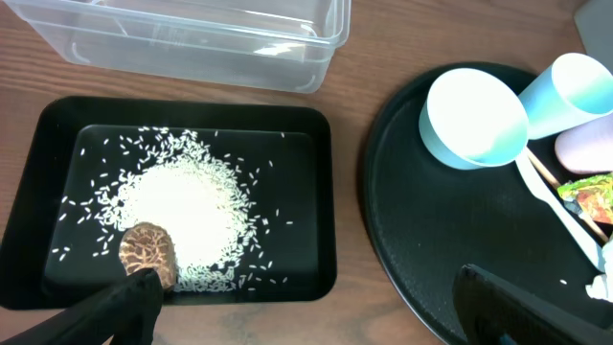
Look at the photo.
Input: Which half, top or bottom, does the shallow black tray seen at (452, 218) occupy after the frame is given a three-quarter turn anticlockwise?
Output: bottom
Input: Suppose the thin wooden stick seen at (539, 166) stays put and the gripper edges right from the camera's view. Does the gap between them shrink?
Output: yes
